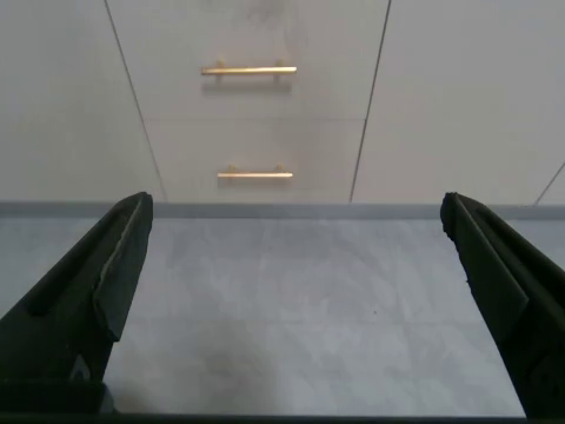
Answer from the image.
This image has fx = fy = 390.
1. What is the depth value of the surface at column 510, row 74?
Options: 26.7 inches | 52.5 inches
26.7 inches
2. Which is at less depth: the surface at column 93, row 167 or the surface at column 263, row 220?
Options: the surface at column 93, row 167 | the surface at column 263, row 220
the surface at column 93, row 167
3. How far does the camera sit from the surface at column 318, row 113?
Options: 29.2 inches | 271.4 inches | 129.1 inches | 61.4 inches
29.2 inches
4. Which is the far one, the surface at column 85, row 103 or the surface at column 360, row 173?
Options: the surface at column 360, row 173 | the surface at column 85, row 103
the surface at column 360, row 173
5. I'm checking: the surface at column 378, row 139 further than 10 inches from the camera?
Options: Yes | No
Yes
6. The surface at column 318, row 113 to the surface at column 360, row 173, how far?
Options: 2.7 inches | 7.8 inches | 5.5 inches | 3.9 inches
7.8 inches
7. What distance separates the surface at column 263, row 220 from the surface at column 93, row 167?
Options: 8.6 inches | 16.8 inches
16.8 inches
